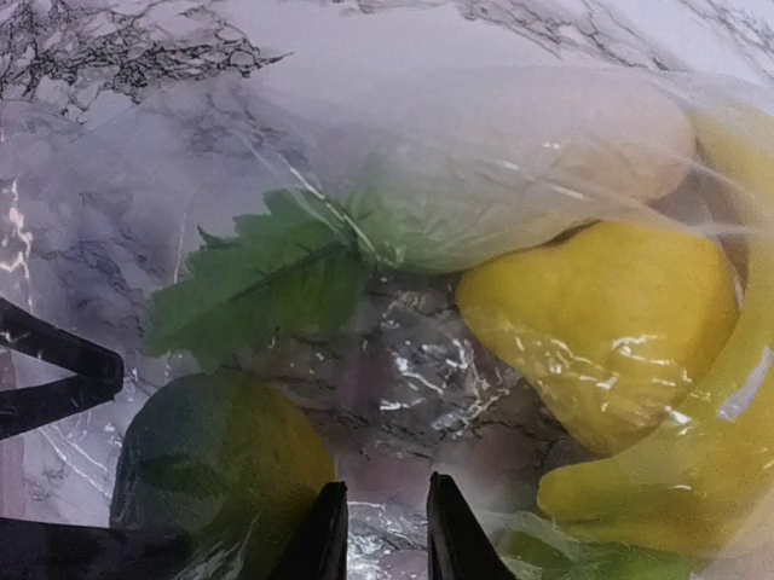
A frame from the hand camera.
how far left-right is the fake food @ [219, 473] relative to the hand left: 0.035m
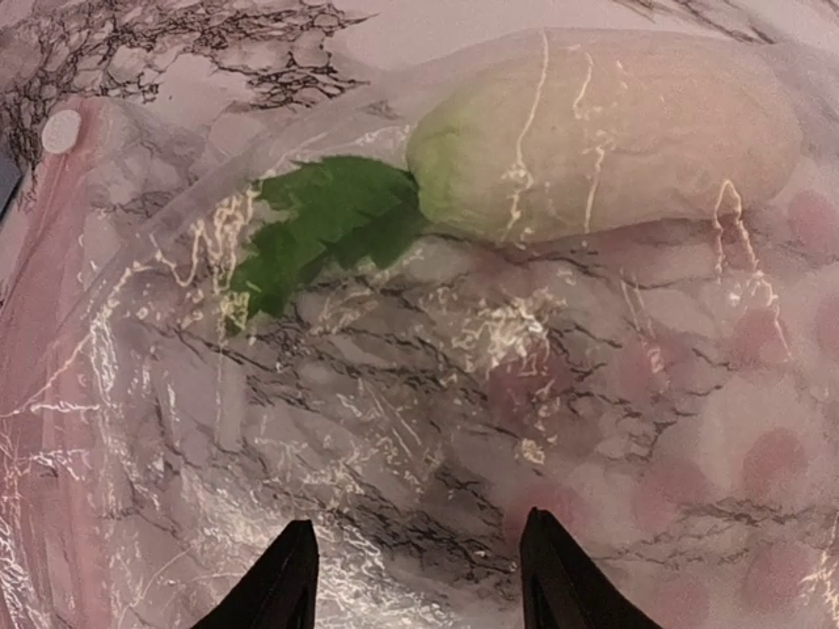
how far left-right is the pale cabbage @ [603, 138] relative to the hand right: 0.042m
